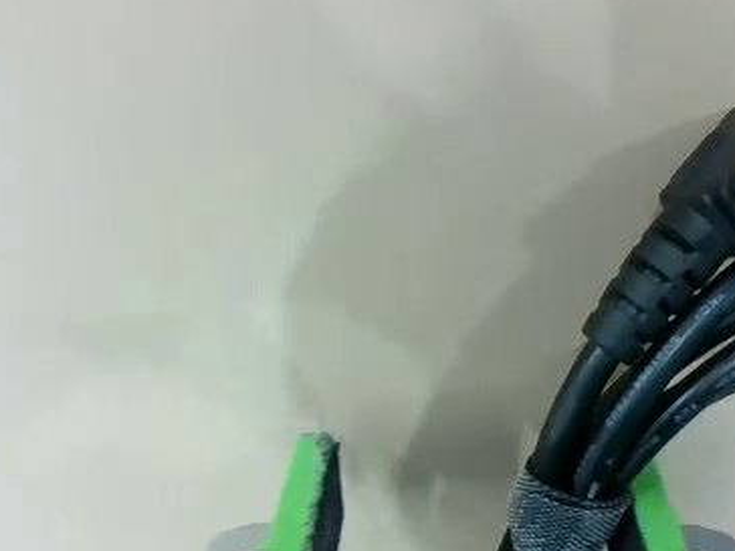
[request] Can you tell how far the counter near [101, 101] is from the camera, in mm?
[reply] Roughly 137 millimetres.
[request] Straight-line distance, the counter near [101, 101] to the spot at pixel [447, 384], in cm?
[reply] Roughly 9.0 centimetres.
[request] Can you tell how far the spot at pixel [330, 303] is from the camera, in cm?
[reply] Roughly 14.5 centimetres.
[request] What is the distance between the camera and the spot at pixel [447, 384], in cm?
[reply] Roughly 14.8 centimetres.
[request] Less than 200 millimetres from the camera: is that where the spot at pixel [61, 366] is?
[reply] Yes.
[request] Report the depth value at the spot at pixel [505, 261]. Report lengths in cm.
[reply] Roughly 13.6 centimetres.
